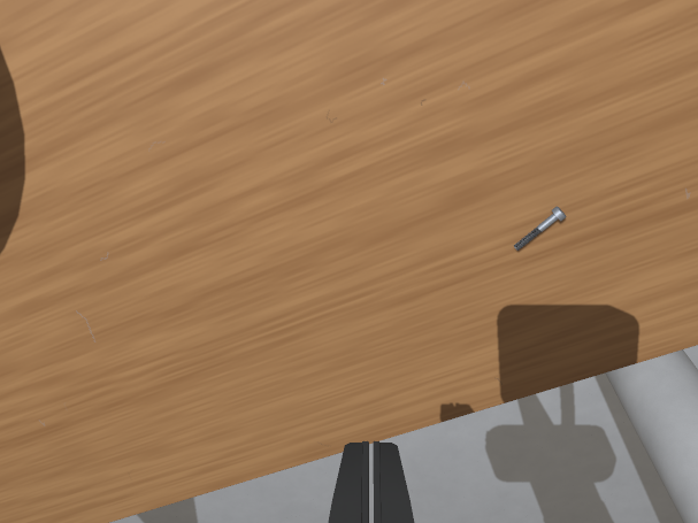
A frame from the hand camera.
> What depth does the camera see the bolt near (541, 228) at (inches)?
The bolt near (541, 228) sits about 9.1in away.
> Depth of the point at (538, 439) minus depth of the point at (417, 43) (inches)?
46.8in more distance.
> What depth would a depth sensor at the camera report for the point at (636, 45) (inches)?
It's 7.9in away.
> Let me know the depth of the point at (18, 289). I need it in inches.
10.2in, roughly.
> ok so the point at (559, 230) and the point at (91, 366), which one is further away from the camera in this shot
The point at (91, 366) is further away.
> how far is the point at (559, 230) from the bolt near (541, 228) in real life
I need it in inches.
My estimate is 0.4in.
